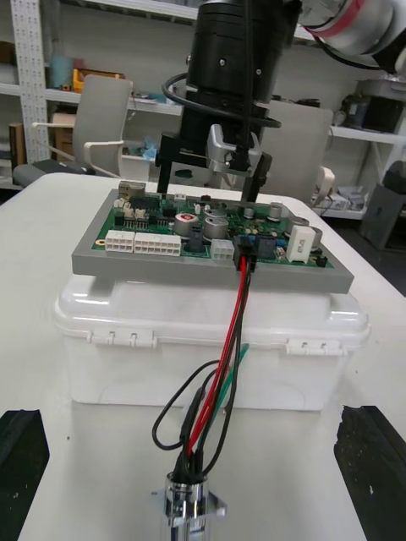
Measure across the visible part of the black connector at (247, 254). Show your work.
Real size ~ 1.5 cm
Opposite edges: (234, 254), (256, 254)
Size in the image = 256 - 234 = 22 px
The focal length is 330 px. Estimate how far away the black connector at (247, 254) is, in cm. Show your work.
Distance = focal length * real size / size in the image = 330 * 1.5 / 22 = 22.5 cm
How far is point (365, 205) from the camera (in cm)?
268.9
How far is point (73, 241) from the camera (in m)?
0.541
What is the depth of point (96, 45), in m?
2.387
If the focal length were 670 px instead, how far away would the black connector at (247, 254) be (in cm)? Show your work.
Distance = focal length * real size / size in the image = 670 * 1.5 / 22 = 45.7 cm
